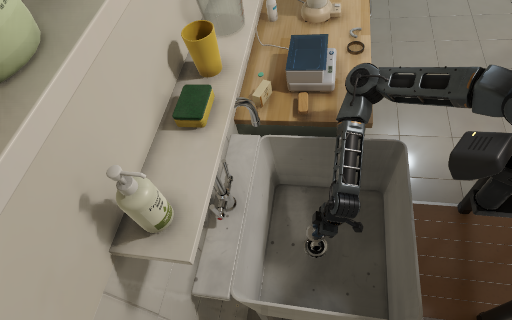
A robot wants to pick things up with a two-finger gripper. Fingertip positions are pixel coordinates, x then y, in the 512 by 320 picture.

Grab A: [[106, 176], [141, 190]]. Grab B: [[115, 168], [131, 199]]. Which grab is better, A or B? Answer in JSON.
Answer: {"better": "B", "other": "slips"}

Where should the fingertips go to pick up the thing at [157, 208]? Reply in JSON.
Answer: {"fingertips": [[112, 197], [131, 166]]}

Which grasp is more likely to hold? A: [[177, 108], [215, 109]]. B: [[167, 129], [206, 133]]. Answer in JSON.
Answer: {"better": "A", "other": "slips"}

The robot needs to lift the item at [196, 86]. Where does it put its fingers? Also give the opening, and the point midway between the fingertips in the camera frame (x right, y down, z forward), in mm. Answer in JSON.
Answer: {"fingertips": [[172, 122], [211, 121]], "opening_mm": 86, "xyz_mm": [-134, -79, 697]}

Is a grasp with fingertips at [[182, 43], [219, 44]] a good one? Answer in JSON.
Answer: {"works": true}

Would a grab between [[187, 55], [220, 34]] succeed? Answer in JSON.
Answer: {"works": true}

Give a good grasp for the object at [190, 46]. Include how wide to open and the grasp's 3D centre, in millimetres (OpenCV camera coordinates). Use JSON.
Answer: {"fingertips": [[182, 43], [222, 39]], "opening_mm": 90, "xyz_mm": [-118, -257, 730]}

